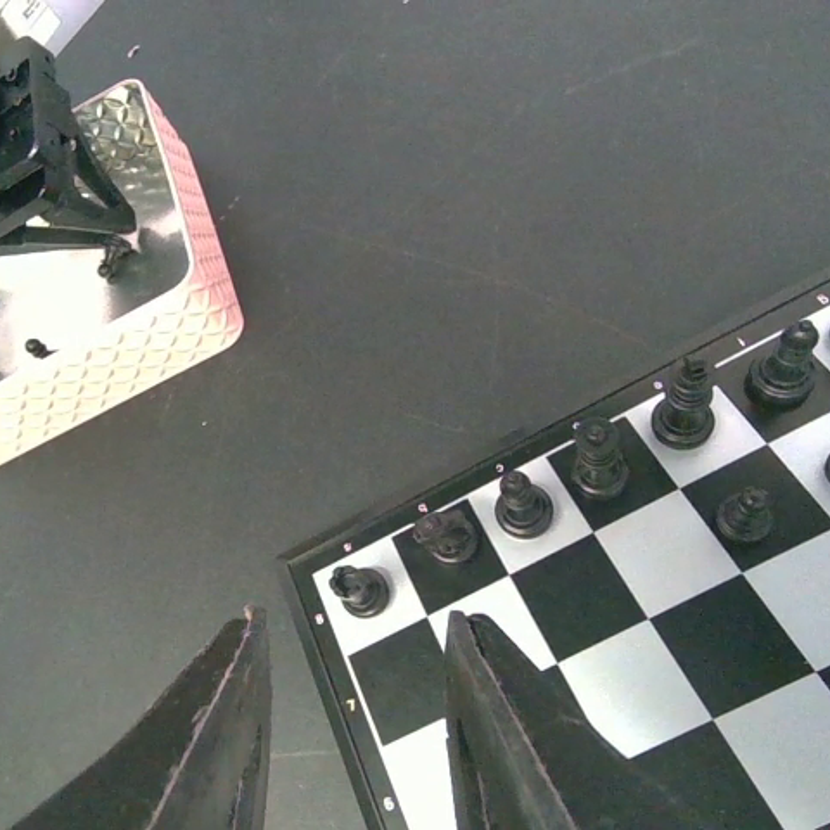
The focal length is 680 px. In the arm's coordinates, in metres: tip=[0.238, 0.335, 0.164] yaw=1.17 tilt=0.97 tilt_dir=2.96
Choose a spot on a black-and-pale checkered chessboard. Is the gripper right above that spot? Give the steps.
Black-and-pale checkered chessboard: pixel (734, 670)
Going straight down, the gripper lands at: (494, 723)
Offset right in the image ≈ 0.073 m
Offset up in the image ≈ 0.012 m
Image right, in the arm's axes = (cos(yaw), sin(yaw)) = (cos(1.17), sin(1.17)) = (0.390, 0.921)
Image up, in the arm's axes = (-sin(yaw), cos(yaw)) = (-0.921, 0.390)
Move = offset right · image right + offset up · image up = 0.073 · (0.390, 0.921) + 0.012 · (-0.921, 0.390) = (0.017, 0.072) m
Goal = tip + move = (0.238, 0.335) + (0.017, 0.072) = (0.255, 0.407) m
Length of the move = √(0.017² + 0.072²) = 0.074 m
Lined up (within 0.02 m)? 0.074 ≥ 0.02, so no
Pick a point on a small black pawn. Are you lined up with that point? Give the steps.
Small black pawn: pixel (523, 510)
Going straight down, the gripper lands at: (494, 723)
Offset right in the image ≈ 0.019 m
Offset up in the image ≈ 0.063 m
Image right, in the arm's axes = (cos(yaw), sin(yaw)) = (cos(1.17), sin(1.17)) = (0.390, 0.921)
Image up, in the arm's axes = (-sin(yaw), cos(yaw)) = (-0.921, 0.390)
Move = offset right · image right + offset up · image up = 0.019 · (0.390, 0.921) + 0.063 · (-0.921, 0.390) = (-0.051, 0.042) m
Goal = tip + move = (0.238, 0.335) + (-0.051, 0.042) = (0.187, 0.377) m
Length of the move = √((-0.051)² + 0.042²) = 0.066 m
Lined up (within 0.02 m)? 0.066 ≥ 0.02, so no
